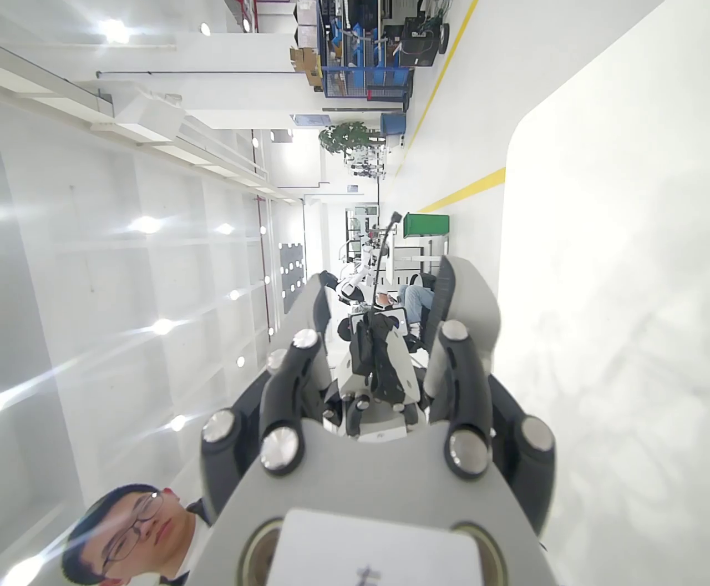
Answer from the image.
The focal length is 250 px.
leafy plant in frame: YES.
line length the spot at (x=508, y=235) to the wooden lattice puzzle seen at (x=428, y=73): Not found.
